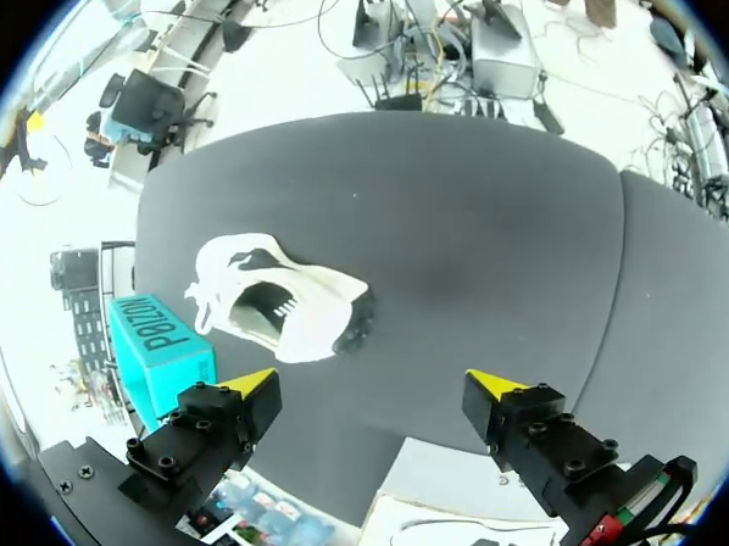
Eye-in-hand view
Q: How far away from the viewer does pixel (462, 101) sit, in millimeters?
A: 770
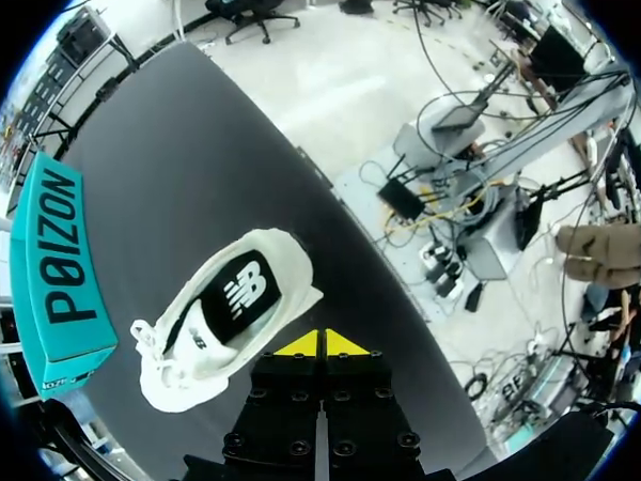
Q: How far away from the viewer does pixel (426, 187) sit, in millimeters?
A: 934
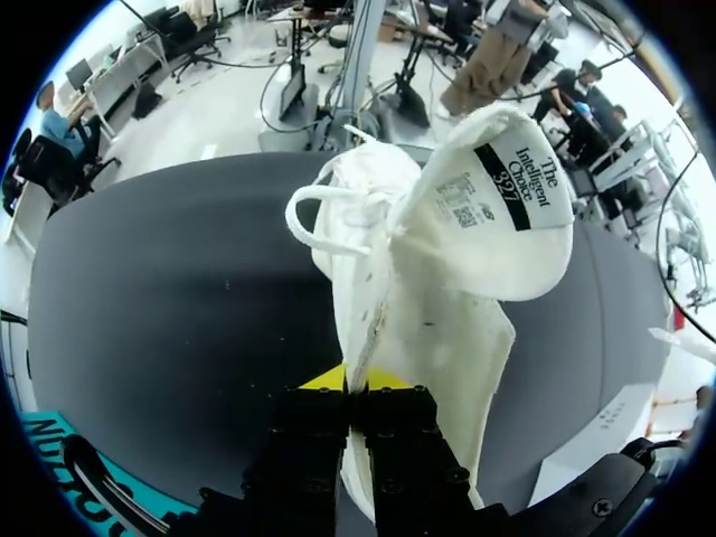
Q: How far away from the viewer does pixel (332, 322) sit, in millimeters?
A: 184
